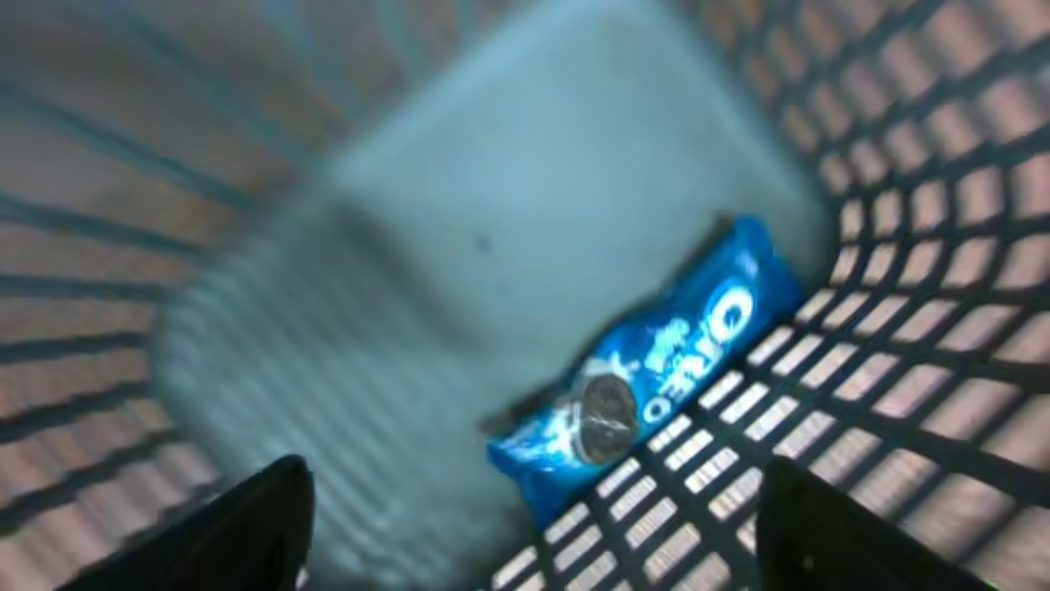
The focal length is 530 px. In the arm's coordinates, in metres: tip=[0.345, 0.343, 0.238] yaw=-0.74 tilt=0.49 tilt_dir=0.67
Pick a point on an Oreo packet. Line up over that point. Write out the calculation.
Oreo packet: pixel (657, 386)
Going straight down, the gripper lands at: (495, 363)
Gap right in the picture ~ 0.085 m
Gap up in the picture ~ -0.009 m
Picture right, in the arm's axes = (cos(yaw), sin(yaw)) = (cos(-0.74), sin(-0.74)) = (0.738, -0.674)
Picture up, in the arm's axes = (-sin(yaw), cos(yaw)) = (0.674, 0.738)
Move = gap right * picture right + gap up * picture up = 0.085 * (0.738, -0.674) + (-0.009) * (0.674, 0.738) = (0.057, -0.064) m
New position = tip + move = (0.345, 0.343) + (0.057, -0.064) = (0.402, 0.279) m
Length of the move = sqrt(0.057**2 + (-0.064)**2) = 0.086 m
Lined up before moving (within 0.02 m)? 0.086 >= 0.02, so no
